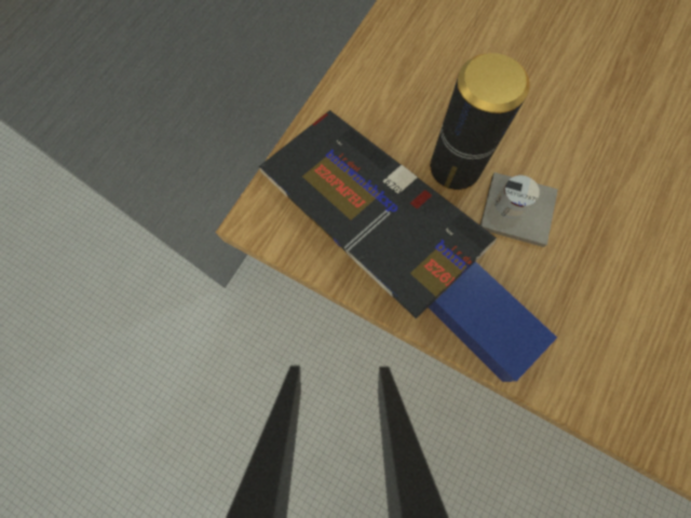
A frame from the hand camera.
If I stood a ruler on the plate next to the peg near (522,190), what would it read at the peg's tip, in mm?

30

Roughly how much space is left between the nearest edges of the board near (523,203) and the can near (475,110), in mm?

12

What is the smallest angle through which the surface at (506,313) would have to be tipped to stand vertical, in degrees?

90

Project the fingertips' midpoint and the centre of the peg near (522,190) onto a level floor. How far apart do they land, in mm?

233

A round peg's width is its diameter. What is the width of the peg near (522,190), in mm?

31

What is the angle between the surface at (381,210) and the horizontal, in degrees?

9

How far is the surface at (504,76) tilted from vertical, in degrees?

90

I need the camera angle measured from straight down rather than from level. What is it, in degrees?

17

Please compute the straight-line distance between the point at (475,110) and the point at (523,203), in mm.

114

